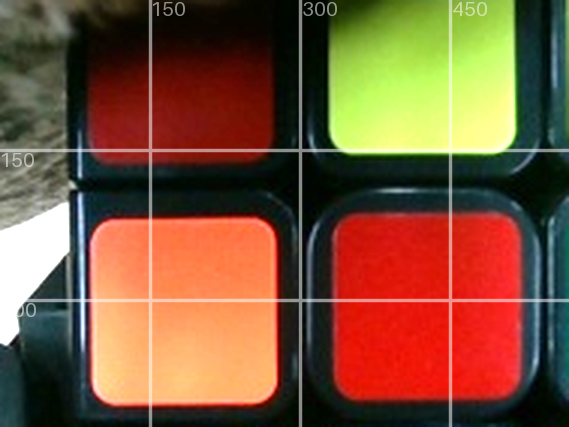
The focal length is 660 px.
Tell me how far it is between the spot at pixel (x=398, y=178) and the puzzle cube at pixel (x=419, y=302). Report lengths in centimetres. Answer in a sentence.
My estimate is 1.3 cm.
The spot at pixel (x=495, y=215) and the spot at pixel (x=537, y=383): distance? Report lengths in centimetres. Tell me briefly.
Looks like 1.9 cm.
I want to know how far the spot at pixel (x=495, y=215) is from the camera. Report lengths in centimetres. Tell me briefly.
Looks like 6.8 cm.
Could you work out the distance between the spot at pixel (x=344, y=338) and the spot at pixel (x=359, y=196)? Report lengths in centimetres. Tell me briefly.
About 1.5 cm apart.
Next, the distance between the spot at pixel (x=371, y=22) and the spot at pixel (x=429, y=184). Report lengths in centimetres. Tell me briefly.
Approximately 1.8 cm.
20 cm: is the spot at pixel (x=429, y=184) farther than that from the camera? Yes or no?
No
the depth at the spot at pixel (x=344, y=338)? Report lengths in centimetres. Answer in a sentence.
It's roughly 6.9 cm from the lens.
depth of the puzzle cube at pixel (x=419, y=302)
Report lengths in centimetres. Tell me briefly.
About 6.8 cm from the camera.
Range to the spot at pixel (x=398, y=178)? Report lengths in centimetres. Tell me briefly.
Somewhere near 7.0 cm.
